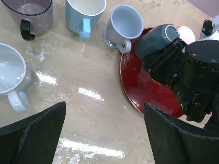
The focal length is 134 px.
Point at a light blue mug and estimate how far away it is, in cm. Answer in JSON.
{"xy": [84, 13], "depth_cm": 26.8}
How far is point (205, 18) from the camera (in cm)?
58.3
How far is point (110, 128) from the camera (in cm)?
35.8
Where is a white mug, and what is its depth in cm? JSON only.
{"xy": [12, 75], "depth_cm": 29.4}
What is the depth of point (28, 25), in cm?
24.9
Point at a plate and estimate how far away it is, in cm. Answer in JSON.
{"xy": [143, 88], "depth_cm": 41.0}
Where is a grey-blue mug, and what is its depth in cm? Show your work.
Position in the image: (125, 25)
Opposite edges: (114, 48), (133, 8)
Size in the image = sqrt((133 - 114)^2 + (48 - 8)^2) = 44 px
Actual size: about 11.5 cm
Depth = focal length * actual size / size in the image = 134 * 11.5 / 44 = 35.0 cm
